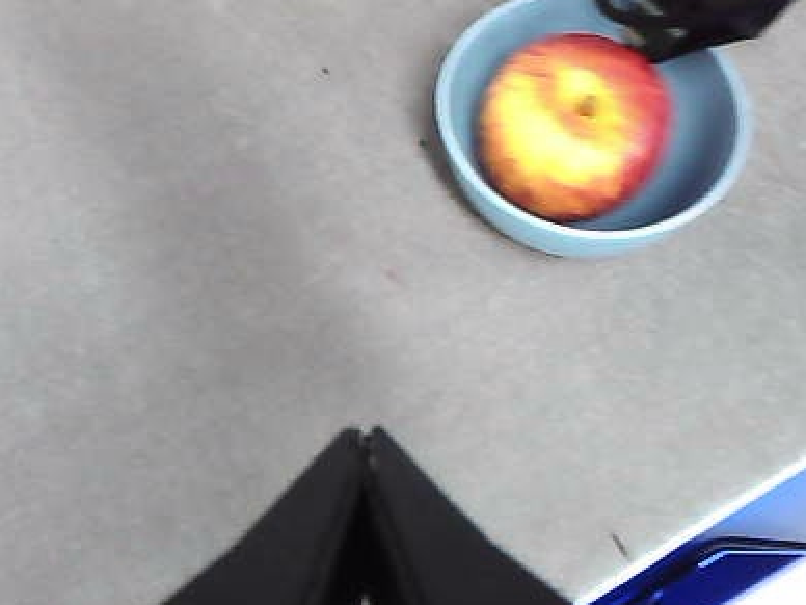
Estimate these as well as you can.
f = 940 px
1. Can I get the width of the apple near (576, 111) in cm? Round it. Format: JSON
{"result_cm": 7}
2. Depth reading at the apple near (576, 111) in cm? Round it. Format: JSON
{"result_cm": 37}
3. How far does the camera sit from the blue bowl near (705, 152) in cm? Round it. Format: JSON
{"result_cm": 38}
